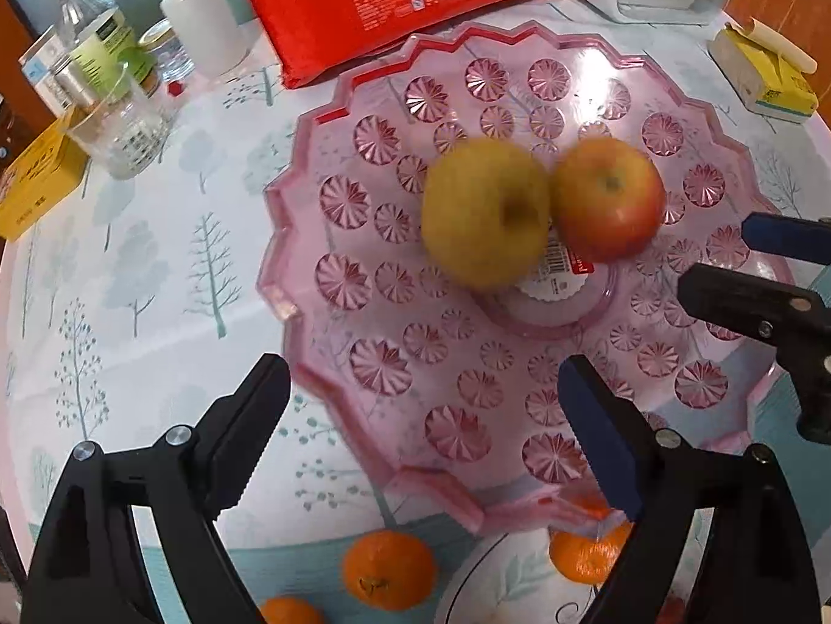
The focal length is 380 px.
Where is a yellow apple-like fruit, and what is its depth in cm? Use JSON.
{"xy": [487, 194], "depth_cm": 16.5}
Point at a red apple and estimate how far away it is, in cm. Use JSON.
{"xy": [605, 187], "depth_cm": 17.0}
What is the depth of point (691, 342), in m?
0.157
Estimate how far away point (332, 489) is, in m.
0.171
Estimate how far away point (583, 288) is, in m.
0.204
